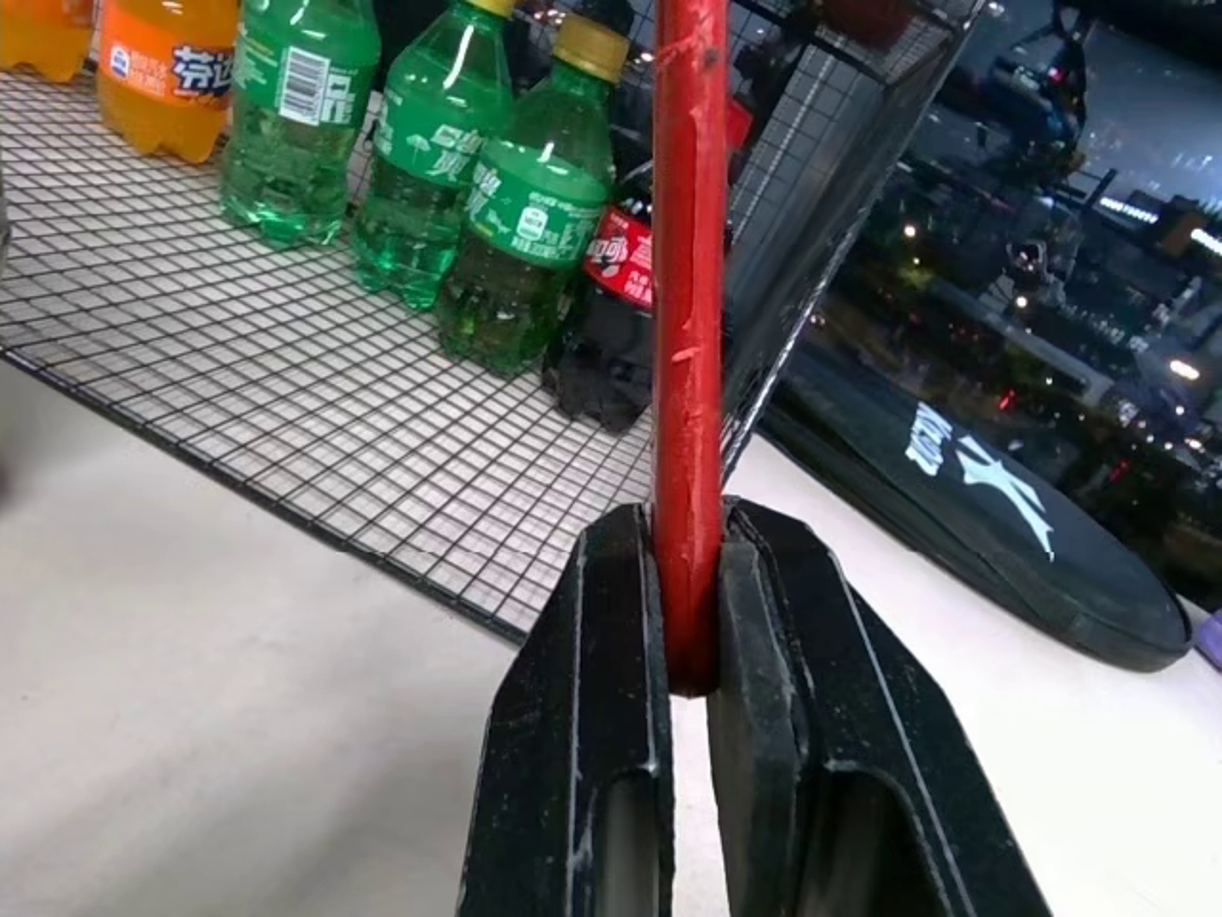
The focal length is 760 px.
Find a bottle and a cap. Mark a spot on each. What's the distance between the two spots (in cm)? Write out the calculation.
Bottle: pixel (308, 52), depth ≈ 32.2 cm
Cap: pixel (587, 46), depth ≈ 30.1 cm
Difference in the image plane ≈ 12.1 cm
Depth difference = 32.2 - 30.1 = 2.1 cm
Total distance = √(difference in the image plane² + depth difference²) = √(12.1² + 2.1²) = 12.3 cm
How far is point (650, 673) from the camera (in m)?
0.065
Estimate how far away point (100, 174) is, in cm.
35.5
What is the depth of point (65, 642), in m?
0.163
